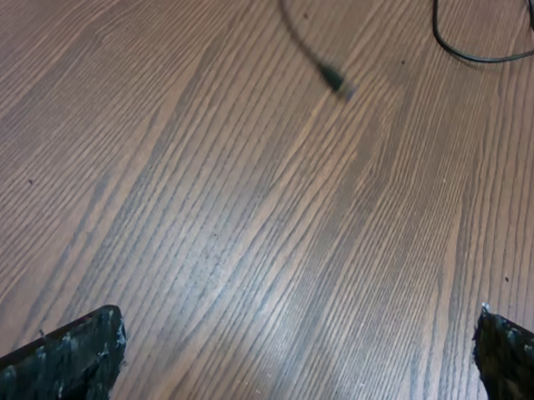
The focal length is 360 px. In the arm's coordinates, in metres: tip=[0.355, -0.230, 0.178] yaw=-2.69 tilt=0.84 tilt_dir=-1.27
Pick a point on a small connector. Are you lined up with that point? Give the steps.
Small connector: pixel (335, 81)
Where the gripper would land if it went straight down: (262, 337)
Offset right in the picture ≈ 0.061 m
Offset up in the picture ≈ 0.240 m
Picture right, in the arm's axes = (cos(yaw), sin(yaw)) = (cos(-2.69), sin(-2.69)) = (-0.900, -0.436)
Picture up, in the arm's axes = (-sin(yaw), cos(yaw)) = (0.436, -0.900)
Move = offset right × picture right + offset up × picture up = 0.061 × (-0.900, -0.436) + 0.240 × (0.436, -0.900) = (0.050, -0.243) m
Goal = tip + move = (0.355, -0.230) + (0.050, -0.243) = (0.405, -0.473) m
Distance to move = √(0.050² + (-0.243)²) = 0.248 m
Lined up (within 0.02 m)? 0.248 ≥ 0.02, so no
